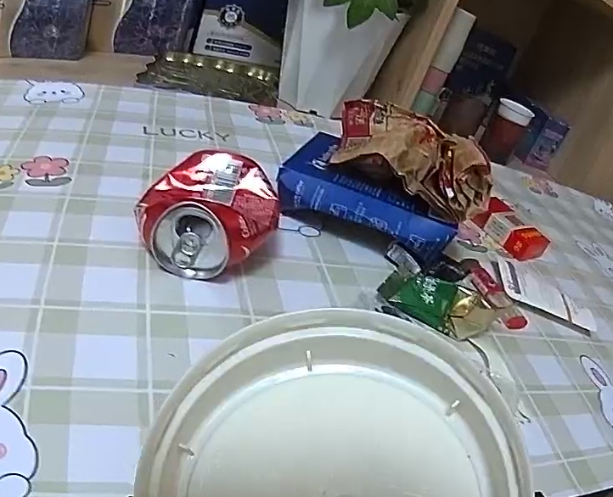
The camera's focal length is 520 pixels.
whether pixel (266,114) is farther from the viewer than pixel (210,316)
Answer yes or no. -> yes
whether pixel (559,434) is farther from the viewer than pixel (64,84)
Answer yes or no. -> no
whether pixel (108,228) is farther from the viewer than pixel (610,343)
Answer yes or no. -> no
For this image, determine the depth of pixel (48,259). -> roughly 31.6 cm
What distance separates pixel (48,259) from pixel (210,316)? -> roughly 11.7 cm
